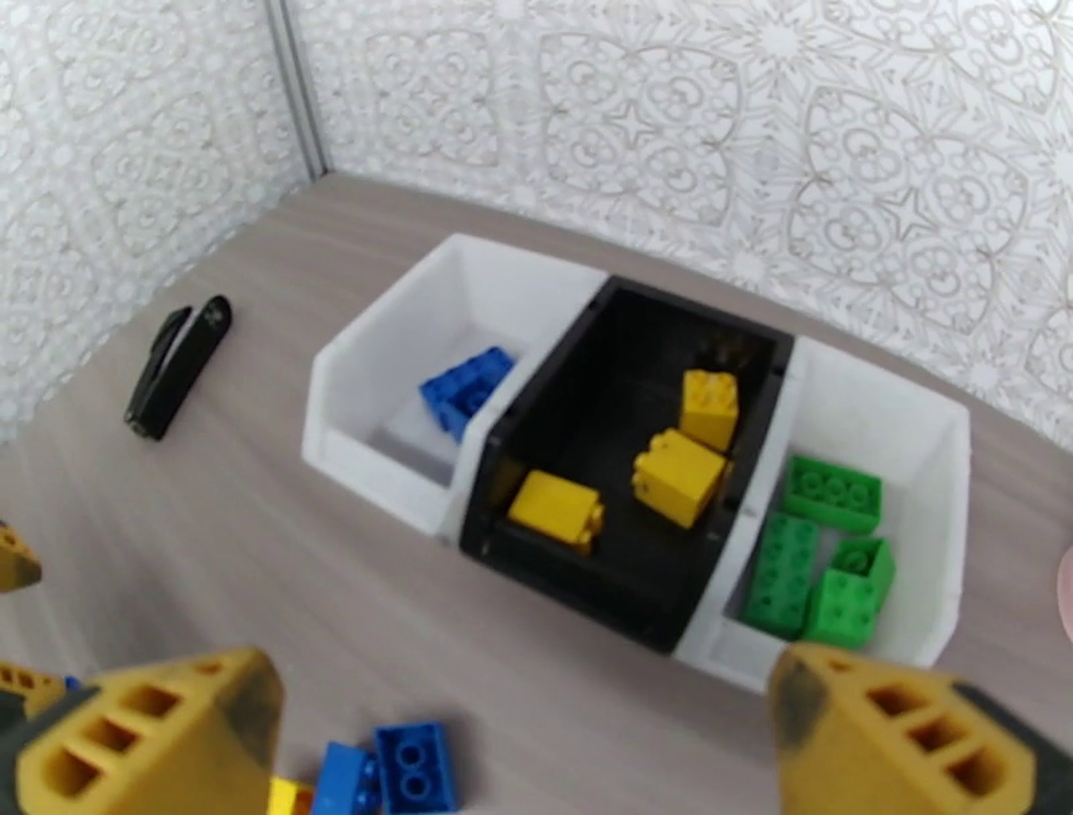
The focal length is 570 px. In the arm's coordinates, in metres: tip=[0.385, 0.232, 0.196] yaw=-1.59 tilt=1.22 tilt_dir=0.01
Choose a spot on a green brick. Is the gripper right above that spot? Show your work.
Green brick: pixel (825, 493)
Spot straight below the gripper: (572, 772)
Gap right in the image ≈ 0.153 m
Gap up in the image ≈ 0.133 m
Image right, in the arm's axes = (cos(yaw), sin(yaw)) = (cos(-1.59), sin(-1.59)) = (-0.019, -1.000)
Image up, in the arm's axes = (-sin(yaw), cos(yaw)) = (1.000, -0.019)
Move = gap right × image right + gap up × image up = 0.153 × (-0.019, -1.000) + 0.133 × (1.000, -0.019) = (0.130, -0.156) m
New position = tip + move = (0.385, 0.232) + (0.130, -0.156) = (0.515, 0.076) m
Distance to move = √(0.130² + (-0.156)²) = 0.203 m
Lined up (within 0.02 m)? 0.203 ≥ 0.02, so no
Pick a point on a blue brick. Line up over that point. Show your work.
Blue brick: pixel (348, 784)
Spot straight below the gripper: (572, 772)
Gap right in the image ≈ -0.101 m
Gap up in the image ≈ -0.015 m
Image right, in the arm's axes = (cos(yaw), sin(yaw)) = (cos(-1.59), sin(-1.59)) = (-0.019, -1.000)
Image up, in the arm's axes = (-sin(yaw), cos(yaw)) = (1.000, -0.019)
Move = gap right × image right + gap up × image up = -0.101 × (-0.019, -1.000) + (-0.015) × (1.000, -0.019) = (-0.013, 0.101) m
New position = tip + move = (0.385, 0.232) + (-0.013, 0.101) = (0.372, 0.333) m
Distance to move = √((-0.013)² + 0.101²) = 0.102 m
Already lined up (within 0.02 m)? 0.102 ≥ 0.02, so no
